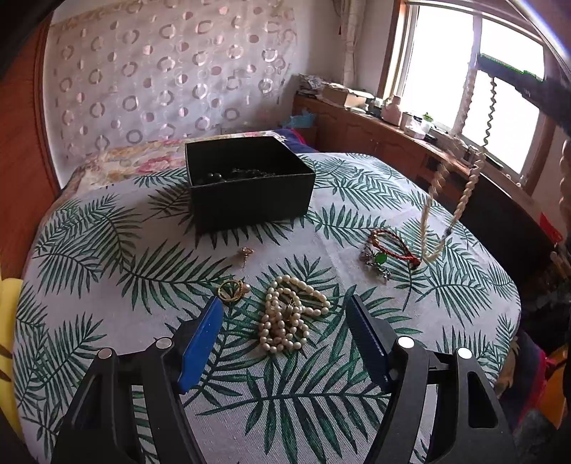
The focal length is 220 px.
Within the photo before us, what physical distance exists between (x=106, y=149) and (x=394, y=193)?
219.2cm

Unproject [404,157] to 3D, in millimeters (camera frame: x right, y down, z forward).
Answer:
(766, -544, 1177)

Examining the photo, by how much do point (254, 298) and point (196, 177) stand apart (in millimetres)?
191

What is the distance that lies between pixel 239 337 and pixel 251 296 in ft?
0.12

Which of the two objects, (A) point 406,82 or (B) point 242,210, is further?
(A) point 406,82

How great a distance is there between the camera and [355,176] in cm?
36.5

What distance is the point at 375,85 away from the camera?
1502 mm

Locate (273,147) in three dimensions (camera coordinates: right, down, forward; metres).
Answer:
(-0.017, -0.136, 0.292)

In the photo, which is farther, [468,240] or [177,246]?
[468,240]

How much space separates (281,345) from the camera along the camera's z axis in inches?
5.55

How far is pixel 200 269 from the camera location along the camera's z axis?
0.18 meters

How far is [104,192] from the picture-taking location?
24.9 centimetres

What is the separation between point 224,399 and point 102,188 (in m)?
0.35

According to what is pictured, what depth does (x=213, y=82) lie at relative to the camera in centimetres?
149.0

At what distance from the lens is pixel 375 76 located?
4.775 feet

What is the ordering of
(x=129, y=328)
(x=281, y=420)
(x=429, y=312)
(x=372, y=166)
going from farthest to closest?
(x=372, y=166), (x=429, y=312), (x=129, y=328), (x=281, y=420)

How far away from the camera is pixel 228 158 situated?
0.28 meters

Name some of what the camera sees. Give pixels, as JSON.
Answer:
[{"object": "window", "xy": [460, 82]}]
